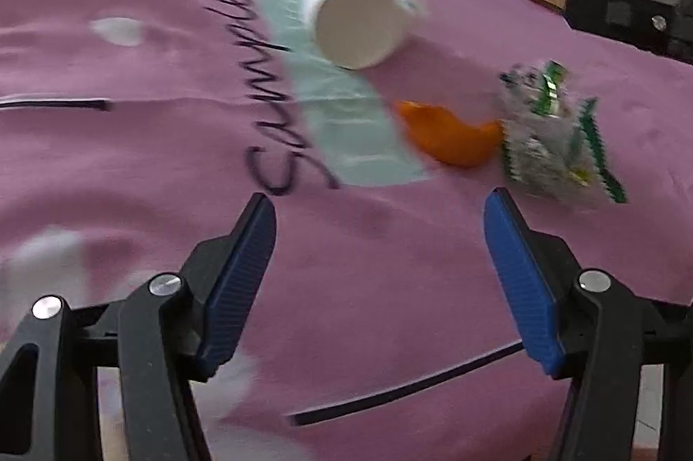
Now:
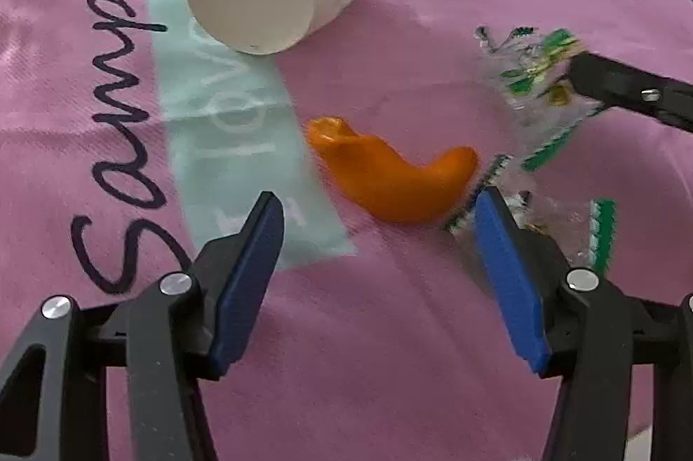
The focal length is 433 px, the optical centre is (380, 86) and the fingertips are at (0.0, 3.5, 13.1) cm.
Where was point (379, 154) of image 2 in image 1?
[446, 117]
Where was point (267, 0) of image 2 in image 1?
[365, 30]
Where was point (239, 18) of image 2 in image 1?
[348, 42]
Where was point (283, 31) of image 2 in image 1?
[373, 53]
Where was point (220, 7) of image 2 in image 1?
[336, 34]
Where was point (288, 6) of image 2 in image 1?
[379, 35]
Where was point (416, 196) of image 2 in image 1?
[471, 144]
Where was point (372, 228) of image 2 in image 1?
[440, 168]
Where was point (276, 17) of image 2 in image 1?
[370, 42]
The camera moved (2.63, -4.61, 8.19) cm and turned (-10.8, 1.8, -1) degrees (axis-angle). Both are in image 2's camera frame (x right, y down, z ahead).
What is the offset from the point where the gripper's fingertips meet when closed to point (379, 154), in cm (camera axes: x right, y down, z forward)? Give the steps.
Same point in image 1: (446, 117)
Lens distortion: small
With the camera's turn undone = (446, 117) rotated by (10.8, -1.8, 1) degrees = (433, 36)
Parallax in y = 36 − 154 = -118 px
Pixels from centre = 36 − 86 = -50 px
Depth = (focal length × move down − pixels from centre × move ahead) ÷ parallax = (433 × (-4.61) − (-50) × 8.19) ÷ (-118) = (-1996.13 − (-409.5)) ÷ (-118) = -1586.63 ÷ (-118) = 13.4 cm
Right of the camera = (x − centre x) × depth ÷ focal length = (379 − 380) × 13.4 ÷ 433 = 0.0 cm
Down from the camera = (y − centre y) × depth ÷ focal length = (154 − 86) × 13.4 ÷ 433 = 2.1 cm
From the fingertips = (right, down, depth) − fingertips = (0.0, 2.1, 13.4) − (0.0, 3.5, 13.1) = (0.0, -1.4, 0.3) cm
Between the fingers? maybe
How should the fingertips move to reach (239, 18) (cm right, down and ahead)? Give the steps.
Same point in image 1: (348, 42)
Lens distortion: too large to triangulate
Estimated depth ≈ 15.5 cm
Right of the camera ≈ -5.3 cm
Down from the camera ≈ -2.6 cm
From the fingertips = (right, down, depth) − fingertips = (-5.3, -2.6, 15.5) − (0.0, 3.5, 13.1) = (-5.3, -6.1, 2.4) cm
Between the fingers? no
